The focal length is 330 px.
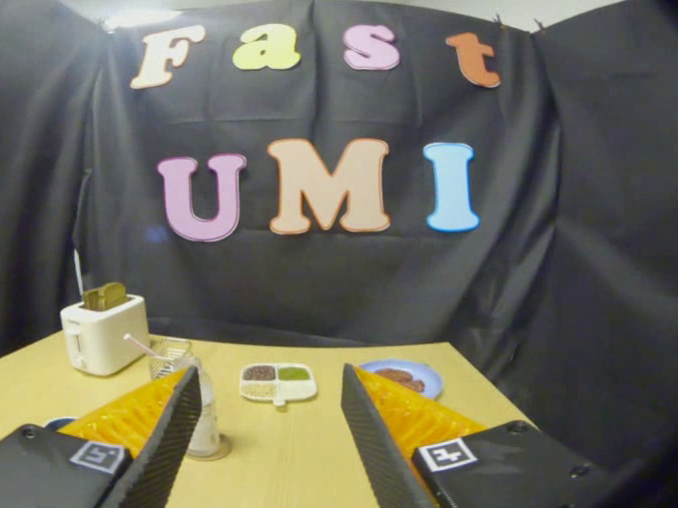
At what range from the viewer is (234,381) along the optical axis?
56.6 centimetres

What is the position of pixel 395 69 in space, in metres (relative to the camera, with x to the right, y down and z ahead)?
(0.213, -0.673, 0.893)

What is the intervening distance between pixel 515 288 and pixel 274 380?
739 millimetres

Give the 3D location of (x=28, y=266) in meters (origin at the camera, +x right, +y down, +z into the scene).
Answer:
(-0.958, 0.059, 0.682)

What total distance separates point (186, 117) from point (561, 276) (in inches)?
51.60

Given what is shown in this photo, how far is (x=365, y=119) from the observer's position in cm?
89.4

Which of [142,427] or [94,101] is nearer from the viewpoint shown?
[142,427]

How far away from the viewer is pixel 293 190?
0.900 m

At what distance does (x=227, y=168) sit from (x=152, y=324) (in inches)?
25.26

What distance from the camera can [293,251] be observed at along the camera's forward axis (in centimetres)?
91.4

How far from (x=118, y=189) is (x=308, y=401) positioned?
95.5 cm

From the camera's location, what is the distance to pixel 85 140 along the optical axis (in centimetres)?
85.0

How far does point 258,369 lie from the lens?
599 mm

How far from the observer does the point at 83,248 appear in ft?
2.900

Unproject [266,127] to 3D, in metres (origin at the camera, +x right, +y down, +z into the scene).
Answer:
(-0.206, -0.435, 0.892)

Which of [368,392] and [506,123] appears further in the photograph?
[506,123]

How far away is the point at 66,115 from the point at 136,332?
0.923 metres

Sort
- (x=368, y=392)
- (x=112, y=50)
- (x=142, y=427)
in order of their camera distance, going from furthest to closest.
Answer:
(x=112, y=50) → (x=368, y=392) → (x=142, y=427)

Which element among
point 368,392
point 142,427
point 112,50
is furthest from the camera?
point 112,50

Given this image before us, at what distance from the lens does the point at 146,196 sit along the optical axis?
90.8 centimetres

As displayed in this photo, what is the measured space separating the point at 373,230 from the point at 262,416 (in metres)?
0.624

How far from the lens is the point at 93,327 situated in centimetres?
49.2
